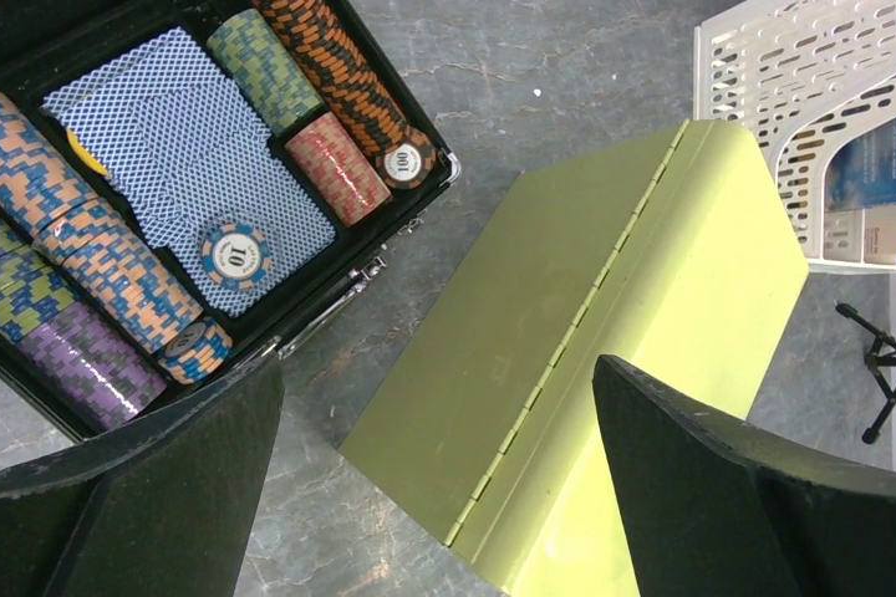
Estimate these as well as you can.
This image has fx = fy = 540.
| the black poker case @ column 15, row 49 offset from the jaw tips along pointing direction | 8 in |
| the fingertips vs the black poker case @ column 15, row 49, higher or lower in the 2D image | lower |
